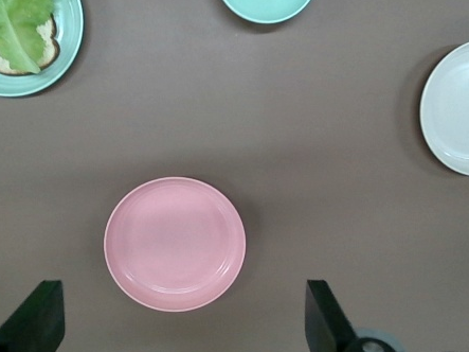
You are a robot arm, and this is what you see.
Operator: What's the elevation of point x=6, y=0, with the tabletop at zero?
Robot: 33 mm
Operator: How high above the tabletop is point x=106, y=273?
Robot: 0 mm
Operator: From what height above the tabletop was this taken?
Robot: 577 mm
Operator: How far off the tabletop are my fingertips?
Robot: 421 mm
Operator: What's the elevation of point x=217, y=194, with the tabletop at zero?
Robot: 20 mm
